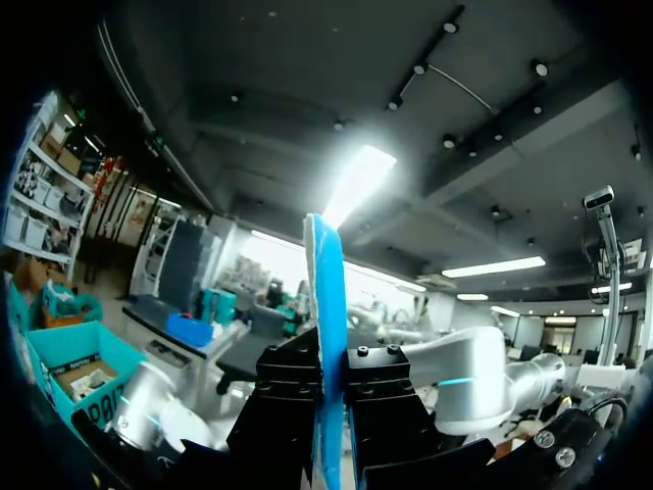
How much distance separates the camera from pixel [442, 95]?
About 1422 mm.
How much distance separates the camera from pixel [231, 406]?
About 1106 mm.
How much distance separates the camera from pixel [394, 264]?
About 5187 mm.
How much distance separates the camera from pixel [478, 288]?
About 4754 mm.
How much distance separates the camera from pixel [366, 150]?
About 1753 mm.
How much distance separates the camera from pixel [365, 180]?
About 2098 mm.
